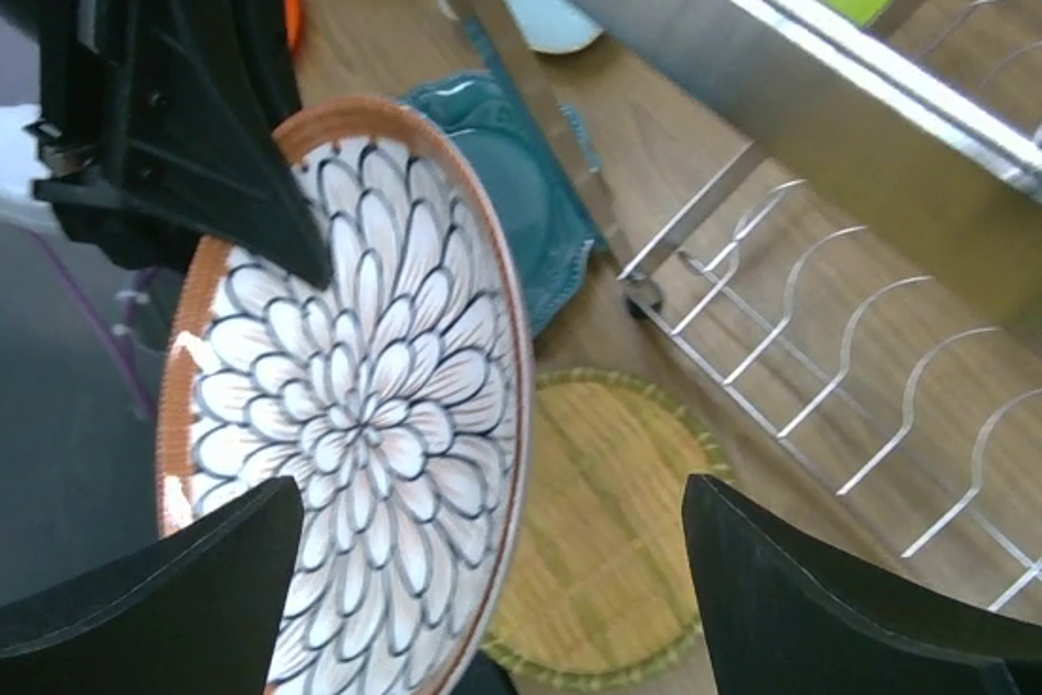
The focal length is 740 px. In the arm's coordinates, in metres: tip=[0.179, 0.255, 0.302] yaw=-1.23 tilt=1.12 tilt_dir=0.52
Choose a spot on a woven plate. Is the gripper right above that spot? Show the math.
Woven plate: at (599, 609)
Where the gripper would land: (690, 534)
Gap right in the image ≈ -0.050 m
Gap up in the image ≈ -0.040 m
Image right, in the arm's axes = (cos(yaw), sin(yaw)) = (cos(-1.23), sin(-1.23)) = (0.334, -0.942)
Image up, in the arm's axes = (-sin(yaw), cos(yaw)) = (0.942, 0.334)
Move = gap right · image right + gap up · image up = -0.050 · (0.334, -0.942) + (-0.040) · (0.942, 0.334) = (-0.054, 0.034) m
New position = tip + move = (0.179, 0.255) + (-0.054, 0.034) = (0.125, 0.289) m
Length of the move = √((-0.054)² + 0.034²) = 0.064 m
Lined up (within 0.02 m)? 0.064 ≥ 0.02, so no
